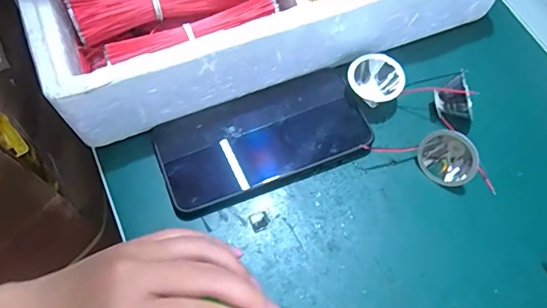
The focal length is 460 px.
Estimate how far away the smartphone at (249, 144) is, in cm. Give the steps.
Edges: (163, 176), (356, 106)
Actual span parallel to the image plane: about 16.6 cm
Apparent span = sqrt((356 - 163)^2 + (176 - 106)^2) = 205 px
Depth = focal length * actual span / apparent span = 460 * 16.6 / 205 = 37.2 cm
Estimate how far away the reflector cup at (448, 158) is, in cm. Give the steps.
Edges: (416, 158), (479, 158)
Actual span parallel to the image plane: about 4.8 cm
Apparent span = 479 - 416 = 63 px
Depth = focal length * actual span / apparent span = 460 * 4.8 / 63 = 35.0 cm
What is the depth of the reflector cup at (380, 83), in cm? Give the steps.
Edges: (347, 80), (406, 80)
Actual span parallel to the image plane: about 4.9 cm
Apparent span = 406 - 347 = 59 px
Depth = focal length * actual span / apparent span = 460 * 4.9 / 59 = 38.2 cm
